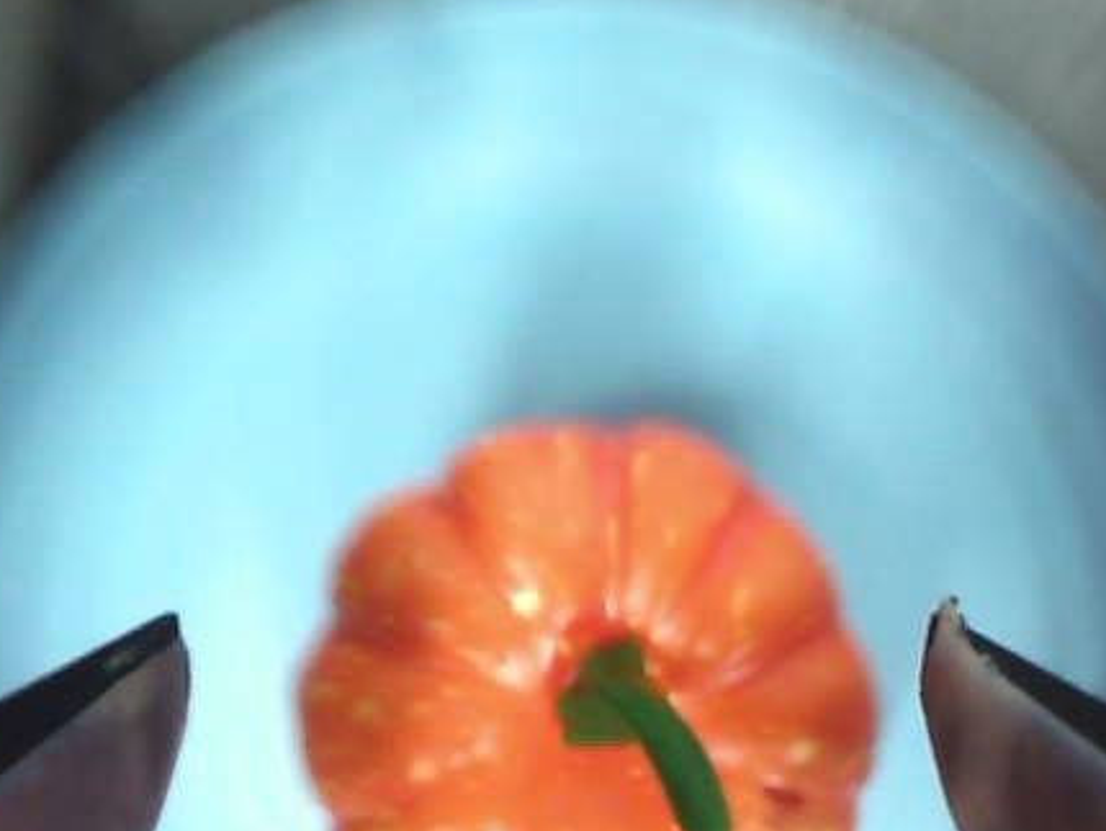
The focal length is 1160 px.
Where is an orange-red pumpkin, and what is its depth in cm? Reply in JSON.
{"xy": [590, 747], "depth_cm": 13.9}
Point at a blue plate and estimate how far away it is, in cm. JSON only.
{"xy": [564, 194], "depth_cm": 20.1}
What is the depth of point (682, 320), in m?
0.201
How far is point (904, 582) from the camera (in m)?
0.193
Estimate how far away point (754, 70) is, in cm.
18.7
